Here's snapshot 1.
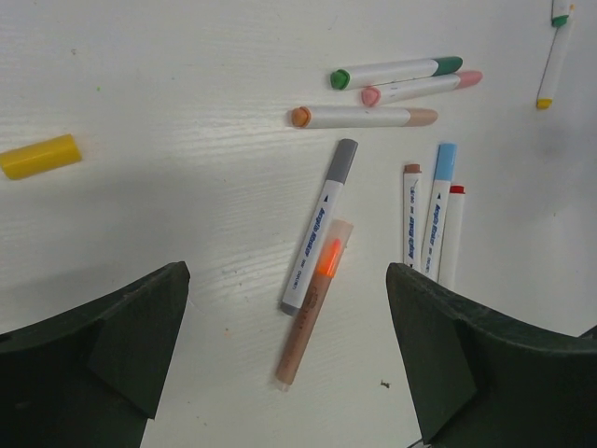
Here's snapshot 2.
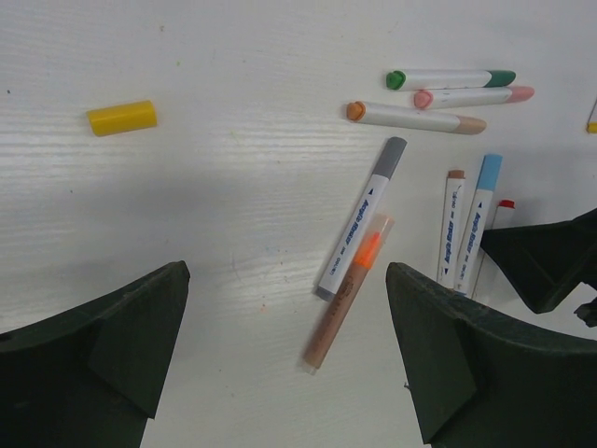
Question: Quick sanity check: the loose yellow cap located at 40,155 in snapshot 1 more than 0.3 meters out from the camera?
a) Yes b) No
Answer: b) No

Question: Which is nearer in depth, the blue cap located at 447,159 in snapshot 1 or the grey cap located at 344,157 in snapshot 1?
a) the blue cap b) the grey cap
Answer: b) the grey cap

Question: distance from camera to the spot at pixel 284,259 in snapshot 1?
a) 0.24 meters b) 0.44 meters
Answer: a) 0.24 meters

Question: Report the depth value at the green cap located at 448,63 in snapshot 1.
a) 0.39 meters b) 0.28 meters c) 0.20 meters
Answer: b) 0.28 meters

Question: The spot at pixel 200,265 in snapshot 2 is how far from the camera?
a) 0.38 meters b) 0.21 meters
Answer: b) 0.21 meters

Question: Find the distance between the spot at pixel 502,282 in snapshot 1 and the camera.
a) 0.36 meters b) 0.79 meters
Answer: a) 0.36 meters

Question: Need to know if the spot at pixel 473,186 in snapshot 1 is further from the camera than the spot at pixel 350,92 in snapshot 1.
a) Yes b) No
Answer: a) Yes

